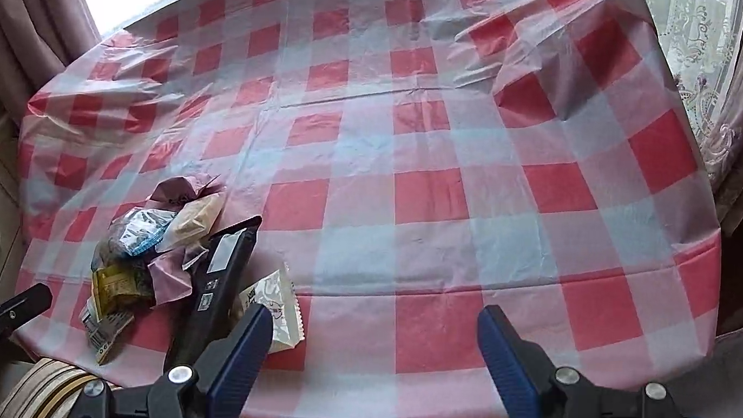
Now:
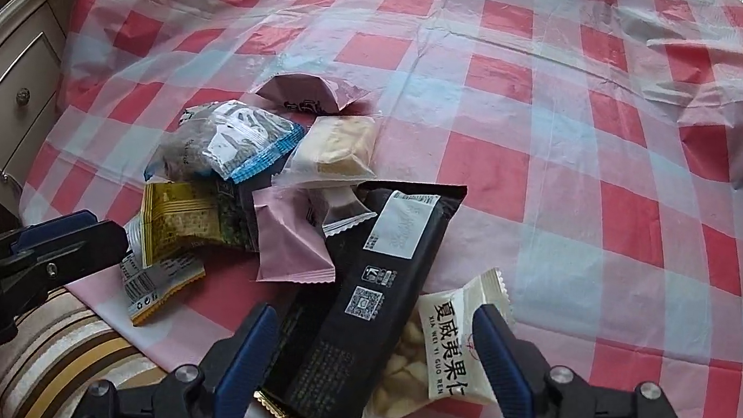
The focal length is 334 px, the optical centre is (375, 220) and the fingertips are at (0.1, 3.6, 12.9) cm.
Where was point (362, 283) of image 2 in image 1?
[205, 291]
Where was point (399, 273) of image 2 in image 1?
[220, 279]
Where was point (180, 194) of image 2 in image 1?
[111, 272]
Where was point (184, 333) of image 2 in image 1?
[132, 361]
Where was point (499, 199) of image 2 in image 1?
[304, 217]
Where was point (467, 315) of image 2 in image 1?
[266, 295]
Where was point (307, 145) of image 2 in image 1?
[174, 222]
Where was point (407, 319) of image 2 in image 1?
[231, 305]
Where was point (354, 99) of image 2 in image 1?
[206, 185]
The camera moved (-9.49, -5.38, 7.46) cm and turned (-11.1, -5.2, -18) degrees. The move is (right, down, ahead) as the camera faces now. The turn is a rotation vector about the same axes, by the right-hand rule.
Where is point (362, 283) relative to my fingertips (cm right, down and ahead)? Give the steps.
Same point in image 1: (205, 291)
Lens distortion: too large to triangulate
Estimated depth ≈ 13.9 cm
Right of the camera = (x − centre x) × depth / focal length = (362 − 375) × 13.9 / 334 = -0.5 cm
Down from the camera = (y − centre y) × depth / focal length = (283 − 220) × 13.9 / 334 = 2.6 cm
From the fingertips = (right, down, depth) − fingertips = (-0.5, 2.6, 13.9) − (0.1, 3.6, 12.9) = (-0.6, -1.0, 1.0) cm
Is that point where the fingertips would close? maybe
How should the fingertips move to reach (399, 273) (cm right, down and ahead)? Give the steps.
Same point in image 1: (220, 279)
Lens distortion: too large to triangulate
Estimated depth ≈ 13.6 cm
Right of the camera = (x − centre x) × depth / focal length = (399 − 375) × 13.6 / 334 = 1.0 cm
Down from the camera = (y − centre y) × depth / focal length = (273 − 220) × 13.6 / 334 = 2.2 cm
From the fingertips = (right, down, depth) − fingertips = (1.0, 2.2, 13.6) − (0.1, 3.6, 12.9) = (0.9, -1.4, 0.7) cm
Is that point where the fingertips would close? maybe
